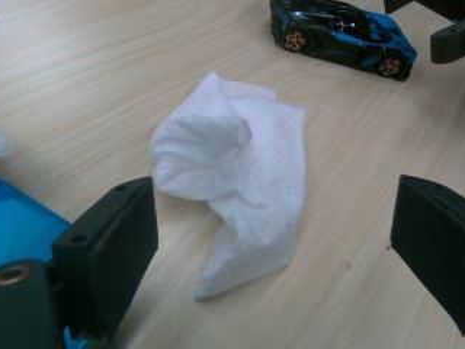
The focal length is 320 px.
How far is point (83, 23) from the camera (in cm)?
23.9
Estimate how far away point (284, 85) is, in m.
0.25
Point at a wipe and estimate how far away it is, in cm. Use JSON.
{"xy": [227, 156], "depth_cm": 15.0}
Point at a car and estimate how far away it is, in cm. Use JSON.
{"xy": [352, 37], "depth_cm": 27.0}
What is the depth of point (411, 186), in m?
0.09
